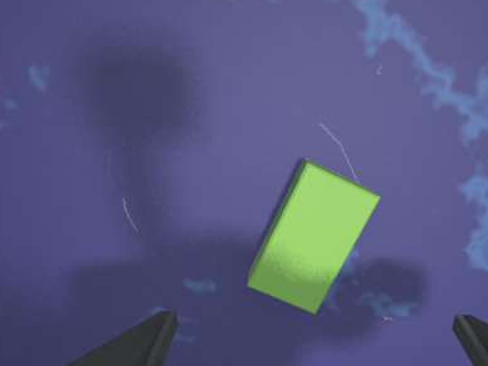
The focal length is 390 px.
Hand cam up/down from the gripper axis for the spot at (x=453, y=3): Up
the block at (x=311, y=236) distance from fingertips: 2.2in
TCP to the spot at (x=453, y=3) along tool axis: 3.5in
